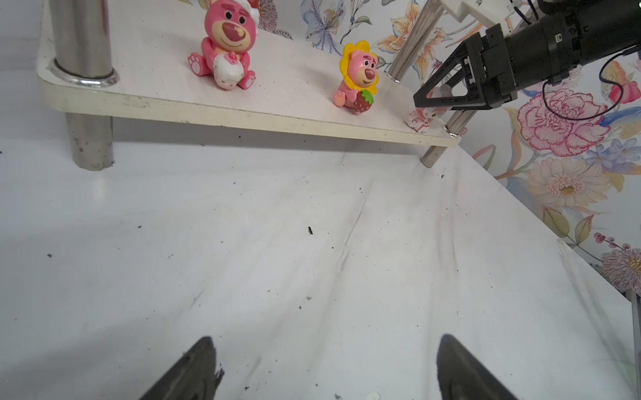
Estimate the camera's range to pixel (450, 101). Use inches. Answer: 12.1 inches or so.
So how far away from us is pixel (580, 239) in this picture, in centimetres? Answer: Maybe 57.2 centimetres.
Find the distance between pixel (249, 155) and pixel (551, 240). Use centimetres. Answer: Approximately 57.2 centimetres.
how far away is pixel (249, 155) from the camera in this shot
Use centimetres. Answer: Around 28.5 centimetres.
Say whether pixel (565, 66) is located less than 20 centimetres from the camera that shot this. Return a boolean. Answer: False
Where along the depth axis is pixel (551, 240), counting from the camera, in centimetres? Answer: That's 50.6 centimetres.
